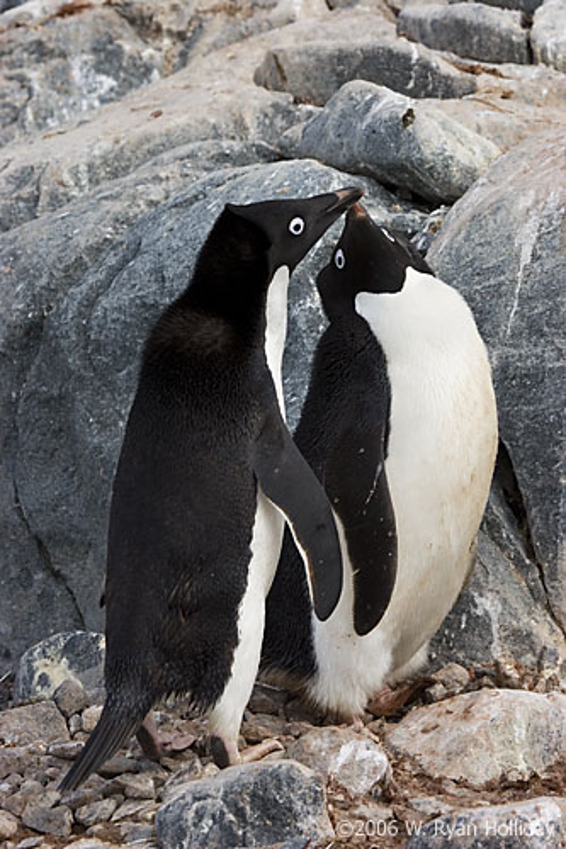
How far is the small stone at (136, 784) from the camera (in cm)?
644.9
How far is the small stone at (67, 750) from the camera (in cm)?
700.4
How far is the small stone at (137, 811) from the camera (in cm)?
616.4
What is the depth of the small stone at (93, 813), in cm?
620.3
